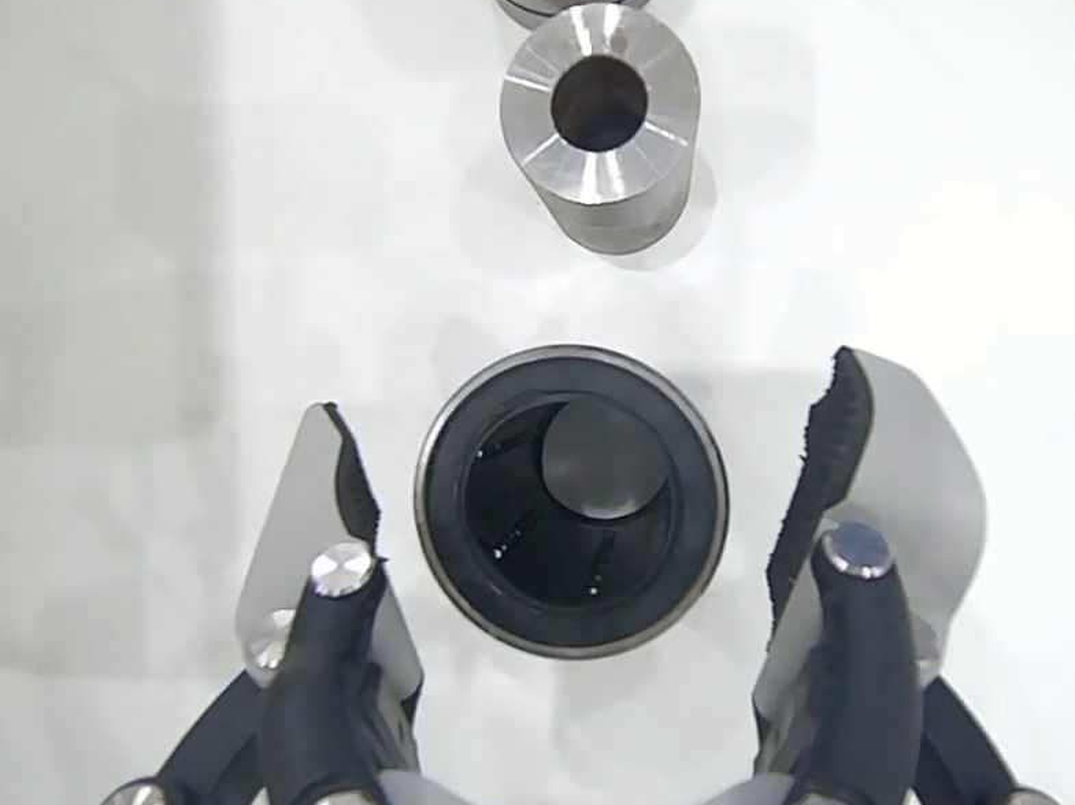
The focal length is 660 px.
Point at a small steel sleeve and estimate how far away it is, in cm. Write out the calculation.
Pixel: (601, 126)
Endpoints: (501, 128), (696, 128)
Apparent size = 696 − 501 = 195 px
True size ≈ 3.6 cm
Distance from the camera = focal length × true size / apparent size = 660 × 3.6 / 195 = 12.2 cm
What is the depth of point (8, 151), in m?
0.19
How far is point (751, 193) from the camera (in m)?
0.17
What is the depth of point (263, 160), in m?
0.18
